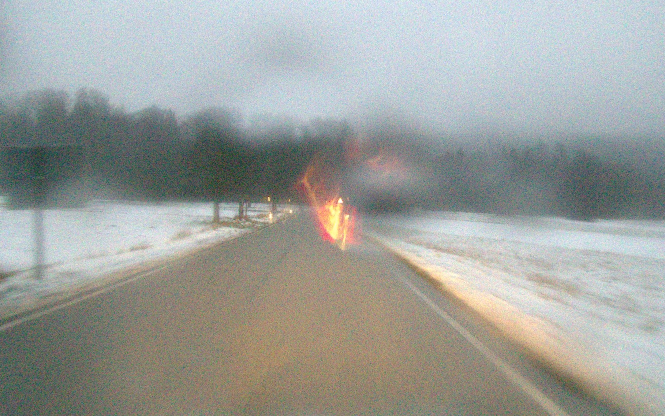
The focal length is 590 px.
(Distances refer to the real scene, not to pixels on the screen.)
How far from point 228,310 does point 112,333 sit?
1932 millimetres

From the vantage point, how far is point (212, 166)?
42.7 meters

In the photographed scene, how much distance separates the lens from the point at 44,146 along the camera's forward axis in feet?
47.7

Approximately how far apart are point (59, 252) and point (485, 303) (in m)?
15.3

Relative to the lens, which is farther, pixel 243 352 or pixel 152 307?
pixel 152 307

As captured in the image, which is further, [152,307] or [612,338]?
[152,307]

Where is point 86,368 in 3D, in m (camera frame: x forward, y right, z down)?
(5.75, -2.38, 1.48)

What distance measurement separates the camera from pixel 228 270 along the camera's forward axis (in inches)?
541

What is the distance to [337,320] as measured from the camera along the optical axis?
809 cm

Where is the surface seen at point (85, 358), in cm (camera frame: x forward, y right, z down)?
(613, -255, 148)

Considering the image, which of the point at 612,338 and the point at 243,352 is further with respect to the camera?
the point at 612,338

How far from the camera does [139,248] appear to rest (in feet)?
75.0

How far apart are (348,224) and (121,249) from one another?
3134 cm

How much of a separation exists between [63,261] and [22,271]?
216 centimetres

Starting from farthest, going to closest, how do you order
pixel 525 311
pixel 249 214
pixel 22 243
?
1. pixel 249 214
2. pixel 22 243
3. pixel 525 311

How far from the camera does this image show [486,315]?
8581 mm

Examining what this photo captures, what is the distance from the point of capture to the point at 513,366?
19.2ft

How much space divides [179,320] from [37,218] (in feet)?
27.2

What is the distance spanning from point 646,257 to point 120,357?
32698 mm

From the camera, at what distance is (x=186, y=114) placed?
40.9 metres

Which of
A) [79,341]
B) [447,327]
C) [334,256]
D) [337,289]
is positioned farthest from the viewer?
[334,256]

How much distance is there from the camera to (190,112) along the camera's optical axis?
4095 centimetres

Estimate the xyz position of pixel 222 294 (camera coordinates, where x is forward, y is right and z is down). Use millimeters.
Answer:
(10298, -1917, 1441)
